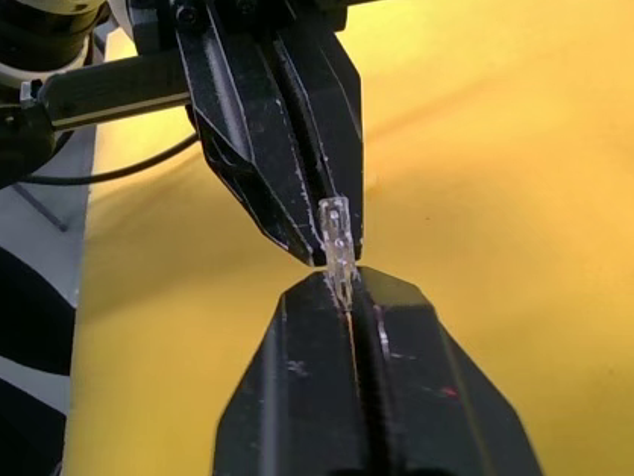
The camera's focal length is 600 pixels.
distance camera to the spot at pixel [141, 78]: 6 in
depth of the spot at pixel [238, 193]: 5 in
closer to camera (the spot at pixel [9, 35] vs the spot at pixel [241, 394]): the spot at pixel [241, 394]
the spot at pixel [308, 214] distance to camera: 4 in
viewer distance to the spot at pixel [389, 347]: 3 in
distance camera to the spot at pixel [161, 97]: 6 in
